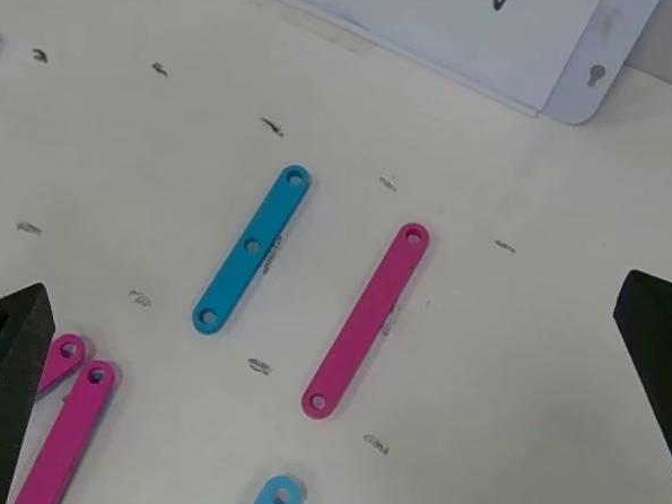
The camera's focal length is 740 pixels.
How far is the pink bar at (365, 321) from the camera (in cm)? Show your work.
Physical size: about 13.0 cm
Edge pixels: (310, 417), (421, 225)
Size in pixels = sqrt((421 - 310)^2 + (417 - 225)^2) = 222 px
Distance from the camera = focal length * physical size / size in pixels = 740 * 13.0 / 222 = 43.3 cm
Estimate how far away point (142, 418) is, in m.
0.408
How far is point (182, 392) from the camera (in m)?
0.411
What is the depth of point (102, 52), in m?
0.495
